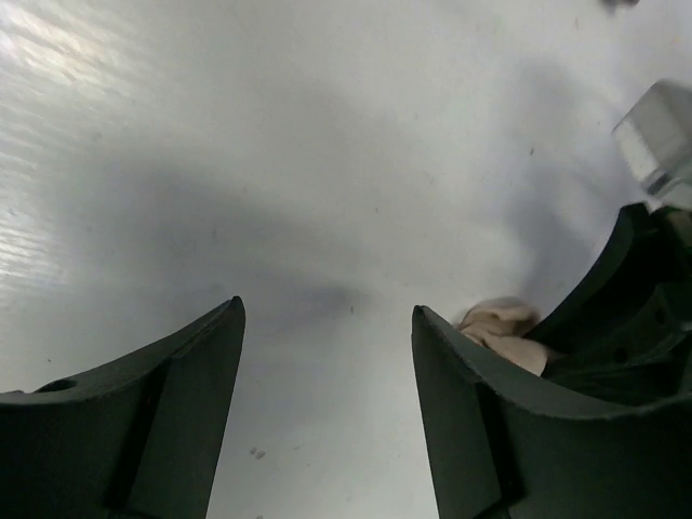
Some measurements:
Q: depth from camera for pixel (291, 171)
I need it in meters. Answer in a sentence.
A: The distance from the camera to pixel (291, 171) is 0.180 m.
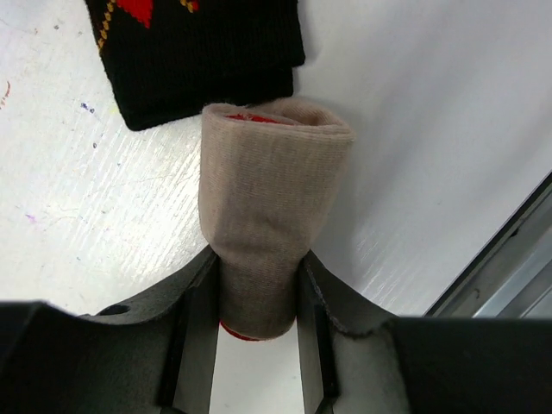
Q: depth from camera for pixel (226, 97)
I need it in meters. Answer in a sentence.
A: The distance from the camera to pixel (226, 97) is 0.132 m.
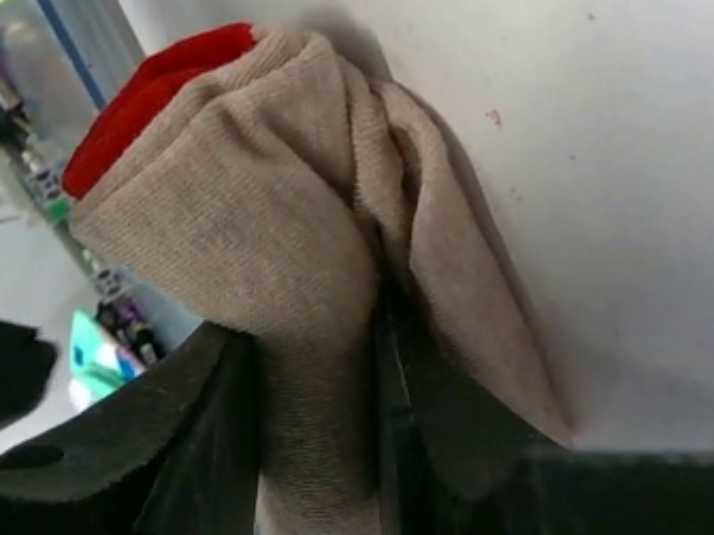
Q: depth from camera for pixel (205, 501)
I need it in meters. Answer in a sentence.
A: The distance from the camera to pixel (205, 501) is 0.087 m.
